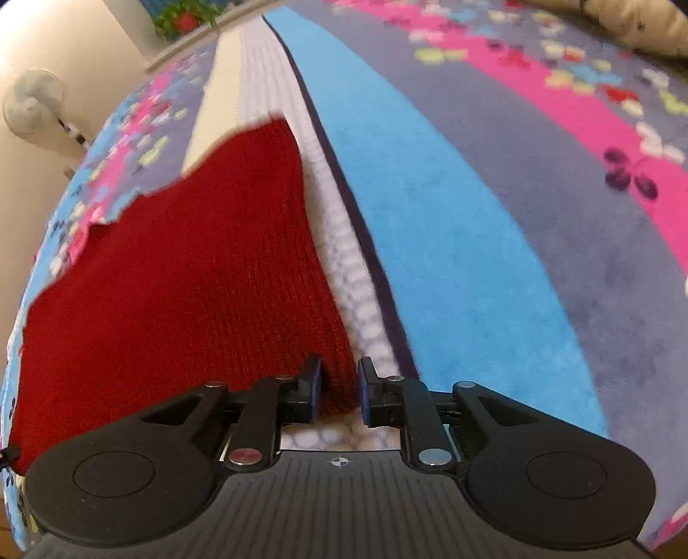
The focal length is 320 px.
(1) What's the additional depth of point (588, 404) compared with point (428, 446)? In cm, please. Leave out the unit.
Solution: 7.2
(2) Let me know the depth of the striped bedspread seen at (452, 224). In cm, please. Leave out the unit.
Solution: 21.7
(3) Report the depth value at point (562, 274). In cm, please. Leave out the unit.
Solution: 17.3
